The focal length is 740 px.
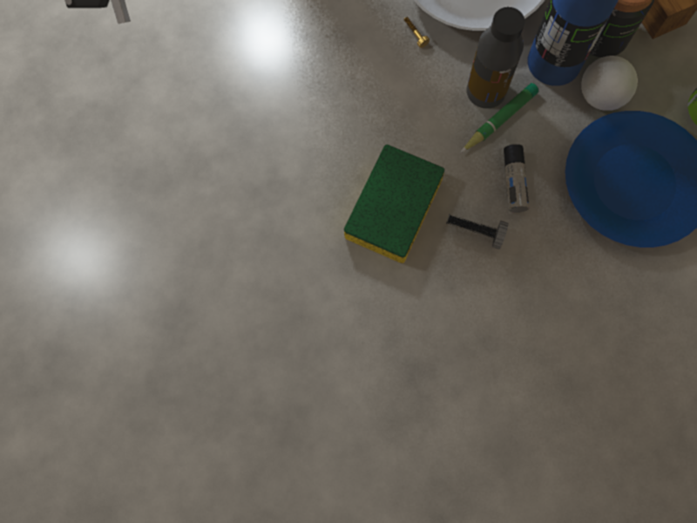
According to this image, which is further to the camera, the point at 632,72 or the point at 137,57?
the point at 137,57

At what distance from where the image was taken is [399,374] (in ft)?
2.426

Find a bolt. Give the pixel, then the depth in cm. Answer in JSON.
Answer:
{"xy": [421, 38], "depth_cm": 82.6}

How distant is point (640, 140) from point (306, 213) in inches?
14.50

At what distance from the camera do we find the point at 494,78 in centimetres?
75.2

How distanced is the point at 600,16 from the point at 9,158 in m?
0.633

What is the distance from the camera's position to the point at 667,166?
0.789 m

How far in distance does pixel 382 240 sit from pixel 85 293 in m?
0.314

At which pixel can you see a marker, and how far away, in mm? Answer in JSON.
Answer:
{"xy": [503, 115], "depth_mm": 798}

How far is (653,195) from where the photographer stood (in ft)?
2.560

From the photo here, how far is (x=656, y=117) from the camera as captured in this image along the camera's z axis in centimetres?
79.1

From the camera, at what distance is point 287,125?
2.676ft

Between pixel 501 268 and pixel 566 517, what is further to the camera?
pixel 501 268

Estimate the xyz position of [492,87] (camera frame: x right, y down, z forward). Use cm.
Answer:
(15.1, -18.1, 77.1)

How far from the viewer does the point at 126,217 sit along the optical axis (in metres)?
0.791

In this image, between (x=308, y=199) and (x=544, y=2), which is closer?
(x=308, y=199)

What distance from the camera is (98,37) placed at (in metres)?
0.850

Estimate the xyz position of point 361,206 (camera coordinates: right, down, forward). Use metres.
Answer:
(0.013, -0.057, 0.759)

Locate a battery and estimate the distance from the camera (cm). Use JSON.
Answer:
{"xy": [516, 178], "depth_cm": 77.1}

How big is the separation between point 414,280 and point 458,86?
22.9cm
